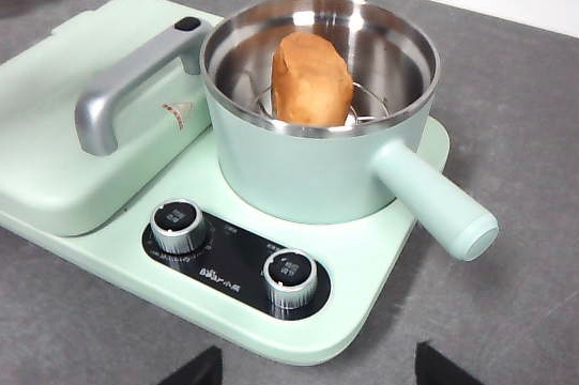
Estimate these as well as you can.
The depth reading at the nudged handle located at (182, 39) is thirty-five centimetres.
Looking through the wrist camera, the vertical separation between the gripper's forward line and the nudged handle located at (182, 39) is eight centimetres up.
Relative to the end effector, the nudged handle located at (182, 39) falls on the left.
